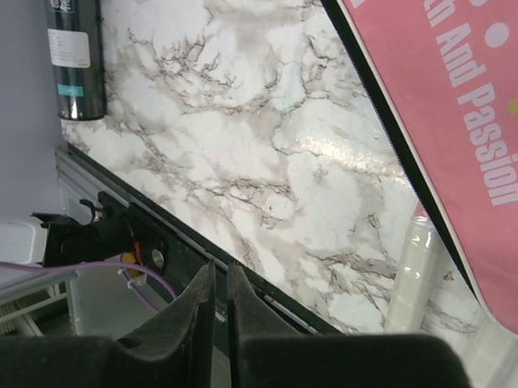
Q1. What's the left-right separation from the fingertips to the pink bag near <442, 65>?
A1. About 13.0 centimetres to the right, I think.

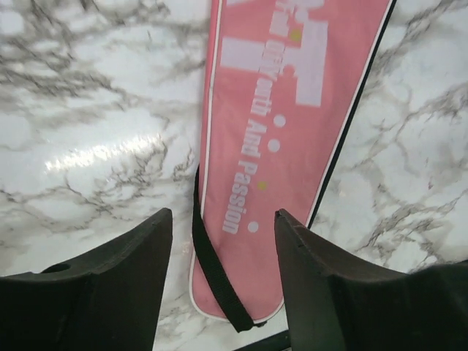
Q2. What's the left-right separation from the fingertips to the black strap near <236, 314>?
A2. About 0.7 centimetres to the right, I think.

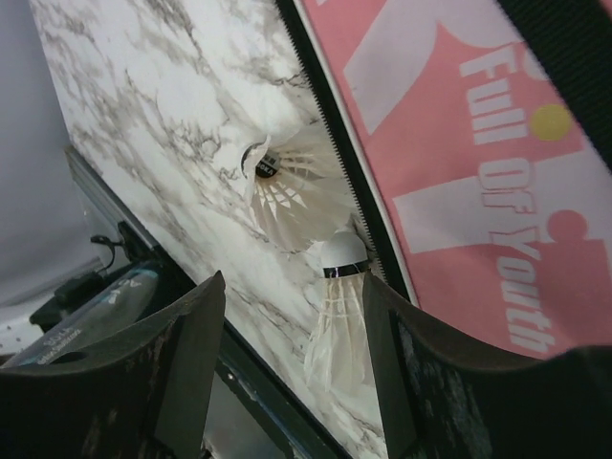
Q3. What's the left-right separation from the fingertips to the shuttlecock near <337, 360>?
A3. About 2.1 centimetres to the right, I think.

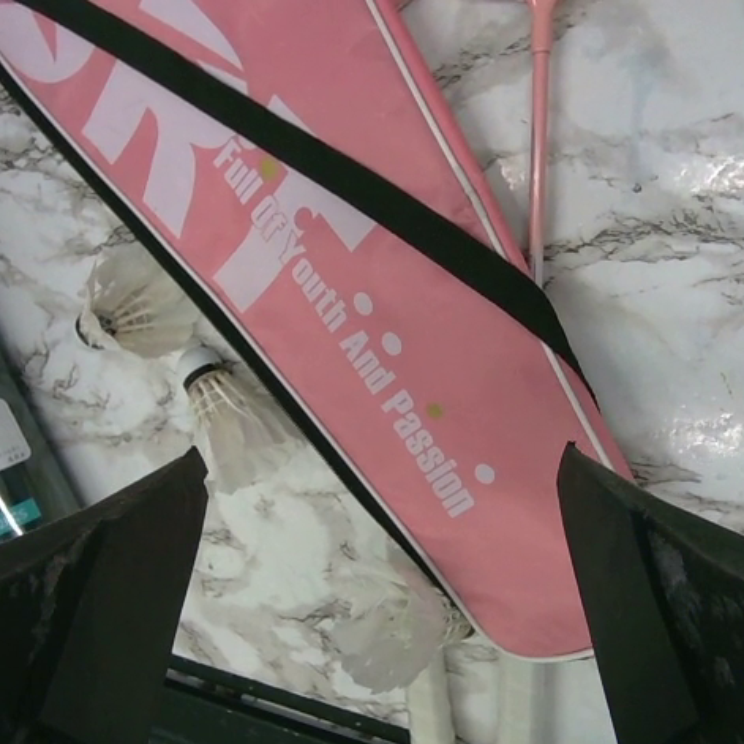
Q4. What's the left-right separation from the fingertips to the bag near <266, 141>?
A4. About 6.2 centimetres to the left, I think.

